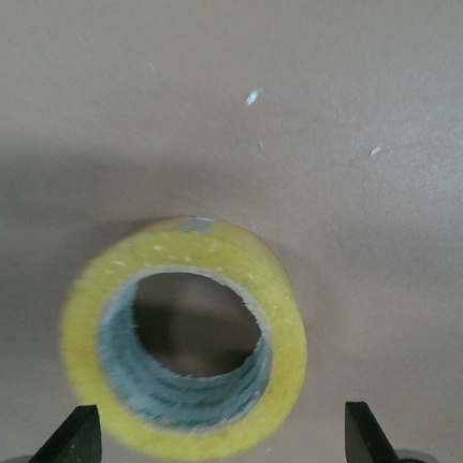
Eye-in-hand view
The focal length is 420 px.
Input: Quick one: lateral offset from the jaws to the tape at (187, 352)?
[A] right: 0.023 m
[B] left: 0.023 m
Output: B
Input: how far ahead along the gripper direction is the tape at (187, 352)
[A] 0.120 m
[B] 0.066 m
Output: B
